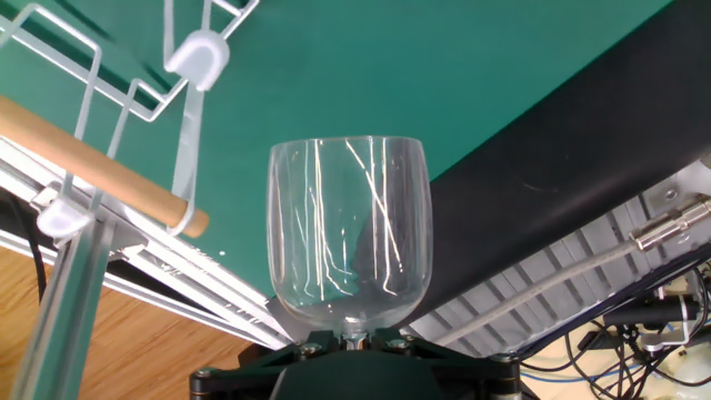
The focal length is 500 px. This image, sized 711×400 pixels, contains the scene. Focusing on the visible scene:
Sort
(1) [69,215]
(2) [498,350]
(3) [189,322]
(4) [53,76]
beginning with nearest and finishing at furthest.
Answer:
1. (1) [69,215]
2. (4) [53,76]
3. (2) [498,350]
4. (3) [189,322]

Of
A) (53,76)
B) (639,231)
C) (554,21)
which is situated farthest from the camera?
(639,231)

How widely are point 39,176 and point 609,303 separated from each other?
689mm

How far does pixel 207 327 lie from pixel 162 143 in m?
1.705

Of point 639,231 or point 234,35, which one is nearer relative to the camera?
point 234,35

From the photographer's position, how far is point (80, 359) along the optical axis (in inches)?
13.61

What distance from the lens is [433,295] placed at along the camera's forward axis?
54.5cm

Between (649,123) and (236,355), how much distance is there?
197.0 centimetres

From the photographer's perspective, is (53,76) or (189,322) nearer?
(53,76)

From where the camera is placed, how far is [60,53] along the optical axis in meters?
0.357

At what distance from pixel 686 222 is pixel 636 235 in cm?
4.8

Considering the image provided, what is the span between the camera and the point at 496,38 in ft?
1.346

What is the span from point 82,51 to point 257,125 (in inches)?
5.31

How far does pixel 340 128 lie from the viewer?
439mm

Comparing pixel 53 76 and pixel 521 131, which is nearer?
pixel 53 76

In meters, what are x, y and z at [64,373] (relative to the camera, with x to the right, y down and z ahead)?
(-0.194, 0.110, 0.331)

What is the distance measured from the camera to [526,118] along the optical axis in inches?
18.16

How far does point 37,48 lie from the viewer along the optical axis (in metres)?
0.340

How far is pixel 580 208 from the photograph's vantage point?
492 mm

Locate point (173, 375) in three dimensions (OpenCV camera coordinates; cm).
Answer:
(-79.1, 71.4, 214.3)

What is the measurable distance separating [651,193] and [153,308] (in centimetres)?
175.4

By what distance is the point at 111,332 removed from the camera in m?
1.903

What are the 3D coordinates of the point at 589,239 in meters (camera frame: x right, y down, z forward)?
(0.255, 0.036, 0.560)
